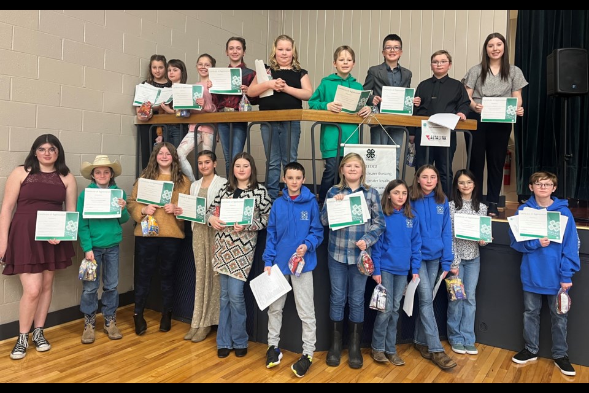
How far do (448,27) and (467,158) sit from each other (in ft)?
6.52

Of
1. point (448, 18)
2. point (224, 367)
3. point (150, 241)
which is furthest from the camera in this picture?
point (448, 18)

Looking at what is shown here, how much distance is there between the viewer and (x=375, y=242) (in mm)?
2871

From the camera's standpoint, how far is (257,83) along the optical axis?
10.7ft

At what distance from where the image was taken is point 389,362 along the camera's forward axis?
3.00 m

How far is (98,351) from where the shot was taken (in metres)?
3.12

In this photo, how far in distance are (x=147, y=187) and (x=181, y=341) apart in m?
1.08

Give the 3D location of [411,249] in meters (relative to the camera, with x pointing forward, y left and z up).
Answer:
(2.96, -0.72, -0.33)

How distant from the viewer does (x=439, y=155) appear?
11.8 ft

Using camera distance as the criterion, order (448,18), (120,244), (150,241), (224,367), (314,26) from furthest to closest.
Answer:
1. (314,26)
2. (448,18)
3. (120,244)
4. (150,241)
5. (224,367)

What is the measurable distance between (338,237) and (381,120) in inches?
34.4

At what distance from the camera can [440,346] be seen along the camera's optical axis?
3.00 m

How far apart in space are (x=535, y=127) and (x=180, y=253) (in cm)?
392

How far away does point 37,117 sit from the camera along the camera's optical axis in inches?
133

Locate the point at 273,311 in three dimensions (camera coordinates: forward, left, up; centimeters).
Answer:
(298, 13, -71)

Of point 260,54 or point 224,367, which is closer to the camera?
point 224,367

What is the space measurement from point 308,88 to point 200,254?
1360 mm

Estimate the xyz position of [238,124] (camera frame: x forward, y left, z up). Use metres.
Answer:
(3.43, 0.40, 0.51)

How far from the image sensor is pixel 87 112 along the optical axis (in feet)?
12.1

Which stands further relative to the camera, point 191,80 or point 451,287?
point 191,80

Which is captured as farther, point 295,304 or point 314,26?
point 314,26

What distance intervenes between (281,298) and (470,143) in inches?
69.8

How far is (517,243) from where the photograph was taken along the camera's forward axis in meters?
3.07
